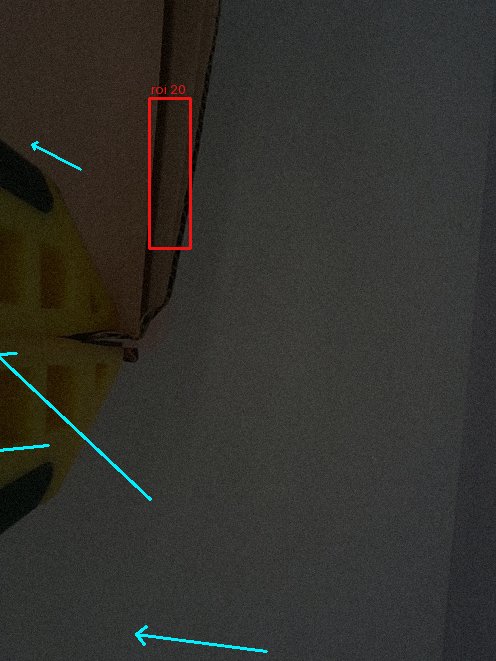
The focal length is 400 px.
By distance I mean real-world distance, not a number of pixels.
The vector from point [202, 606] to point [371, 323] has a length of 9.4 inches.
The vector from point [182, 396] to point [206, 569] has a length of 4.2 inches.
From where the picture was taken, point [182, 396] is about 9.0 inches away.
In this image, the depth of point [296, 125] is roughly 11.2 inches.
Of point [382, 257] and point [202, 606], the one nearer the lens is point [202, 606].
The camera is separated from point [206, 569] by 9.4 inches.
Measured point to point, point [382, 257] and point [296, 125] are 5.3 inches apart.
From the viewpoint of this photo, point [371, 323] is 13.4 inches away.
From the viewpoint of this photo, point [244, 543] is 10.1 inches away.
